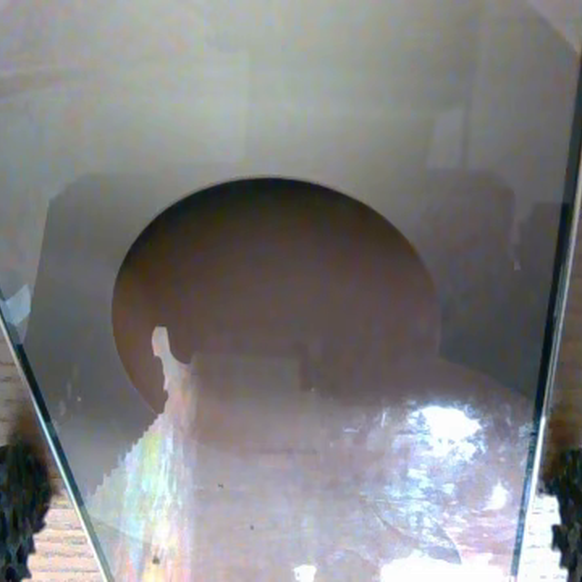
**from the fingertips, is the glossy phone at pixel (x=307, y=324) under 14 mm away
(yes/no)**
no

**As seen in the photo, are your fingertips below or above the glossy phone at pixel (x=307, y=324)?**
below

